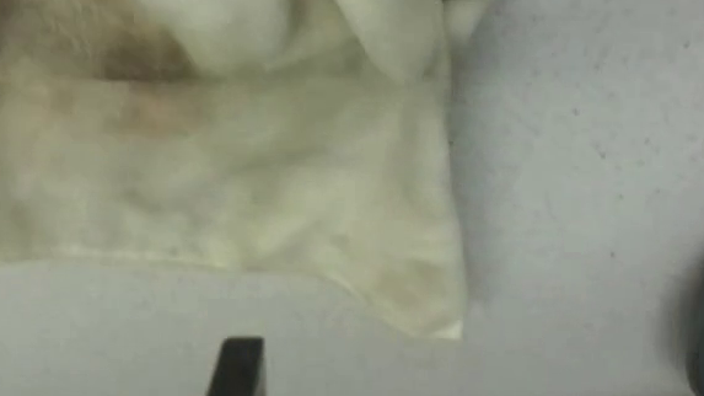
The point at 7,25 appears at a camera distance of 336mm.
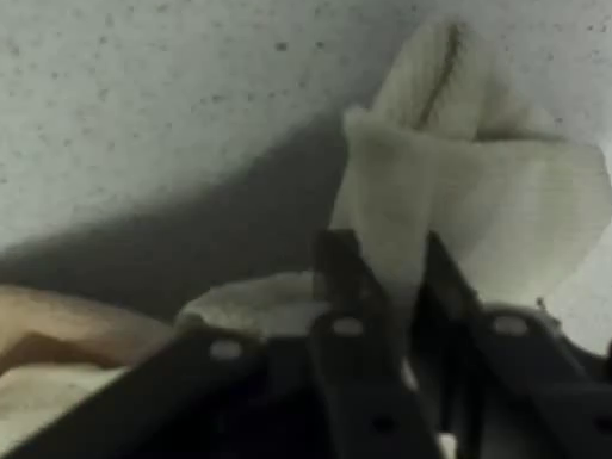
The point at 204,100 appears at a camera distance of 202mm.
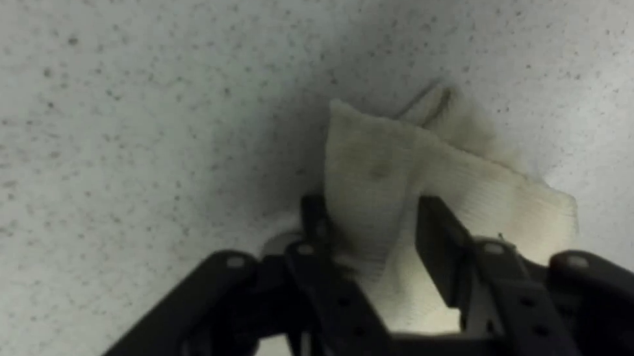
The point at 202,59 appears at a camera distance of 126mm.
